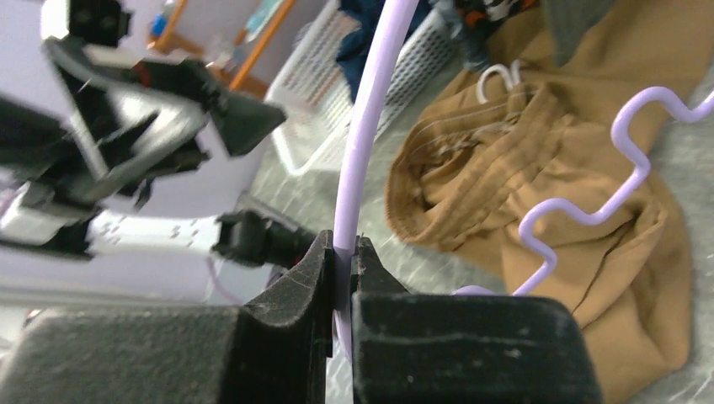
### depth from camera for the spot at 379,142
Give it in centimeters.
61.1 cm

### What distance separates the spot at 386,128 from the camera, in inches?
23.8 in

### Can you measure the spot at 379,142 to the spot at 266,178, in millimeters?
351 mm

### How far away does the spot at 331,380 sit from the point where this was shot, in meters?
0.070 m

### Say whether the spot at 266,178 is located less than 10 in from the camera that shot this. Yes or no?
No

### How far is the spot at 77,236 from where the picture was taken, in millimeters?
535 mm

